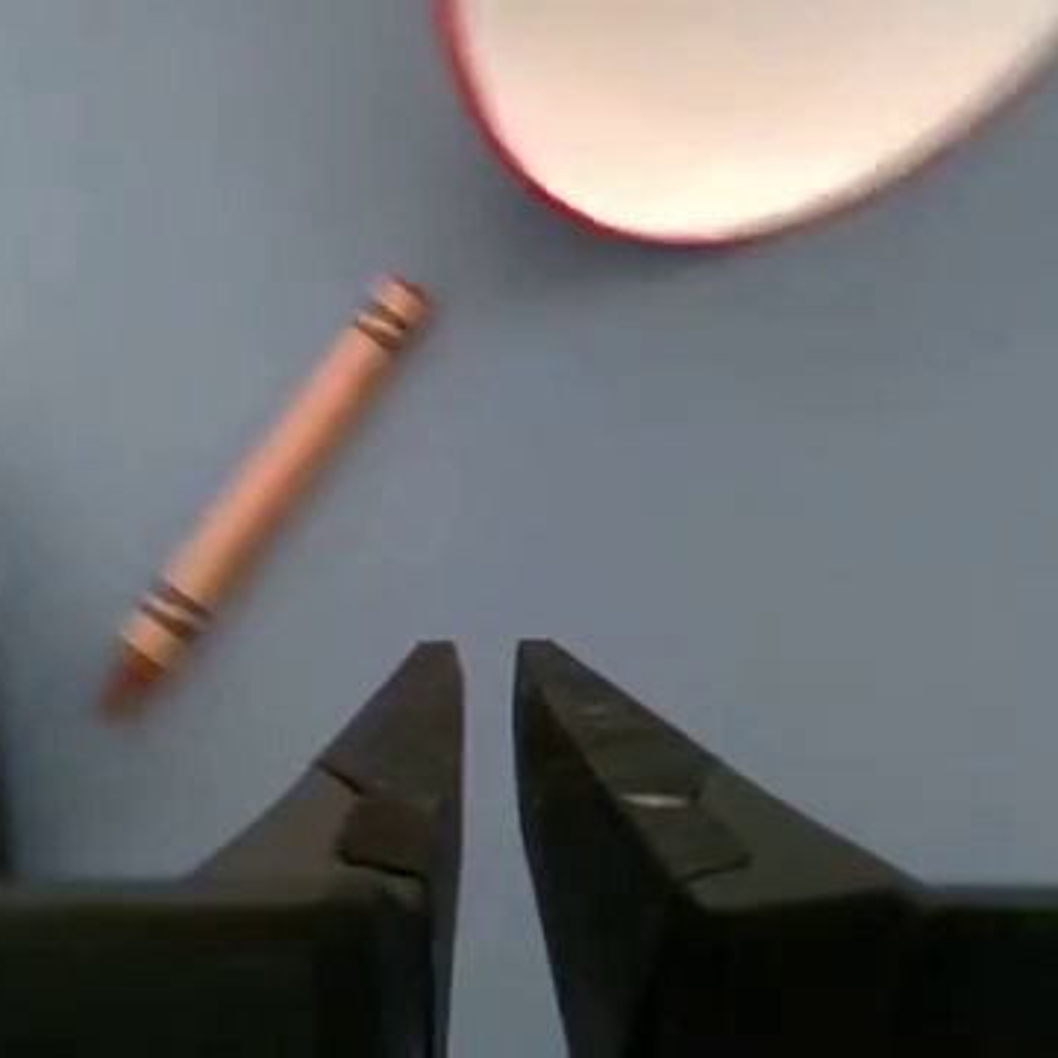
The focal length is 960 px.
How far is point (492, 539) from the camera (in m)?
0.167
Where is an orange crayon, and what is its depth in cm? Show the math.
Position in the image: (271, 480)
Endpoints: (105, 707), (411, 287)
Size in pixels = √((411 - 105)² + (707 - 287)²) = 520 px
Physical size ≈ 9.3 cm
Distance = focal length × physical size / size in pixels = 960 × 9.3 / 520 = 17.2 cm
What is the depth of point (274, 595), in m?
0.170
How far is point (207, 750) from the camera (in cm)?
16.5
